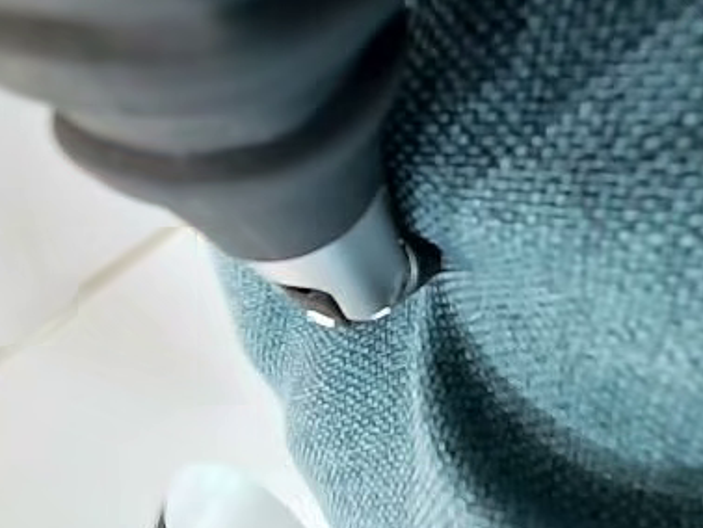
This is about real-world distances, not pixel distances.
Operator: how far apart the spot at pixel x=320, y=398 and the spot at pixel x=557, y=409
Robot: 4.7 cm.
Operator: What's farther from the viewpoint: the spot at pixel x=365, y=292 or the spot at pixel x=26, y=28?
Robot: The spot at pixel x=365, y=292.
Operator: Range to the spot at pixel x=320, y=398?
Robot: 11.9 cm.
Operator: In this photo, does the spot at pixel x=211, y=157 lie less than 3.5 cm from the point the shot was taken from? Reply YES or NO.
Robot: NO.
Operator: How far off is the spot at pixel x=199, y=166 from whoever took this picture?
Robot: 7.4 cm.
Operator: Estimate how far the spot at pixel x=199, y=166 lies from the spot at pixel x=105, y=129 in the physical scene.
Robot: 1.3 cm.
